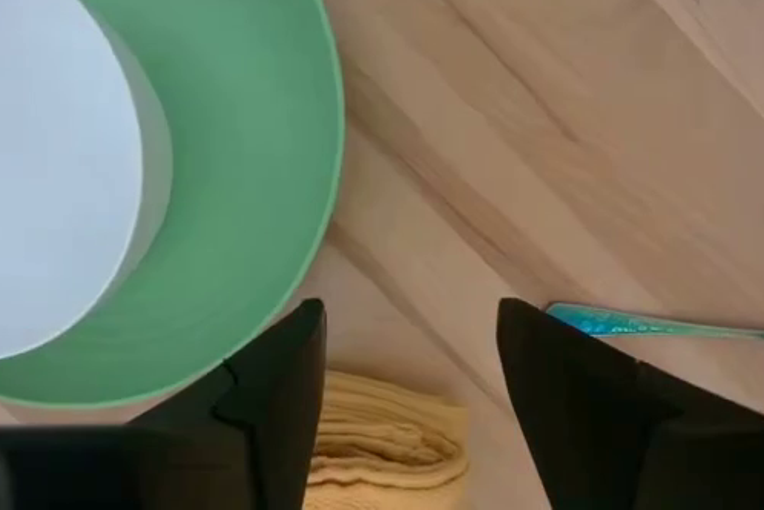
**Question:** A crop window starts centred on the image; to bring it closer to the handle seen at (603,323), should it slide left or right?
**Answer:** right

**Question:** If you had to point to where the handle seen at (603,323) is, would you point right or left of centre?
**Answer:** right

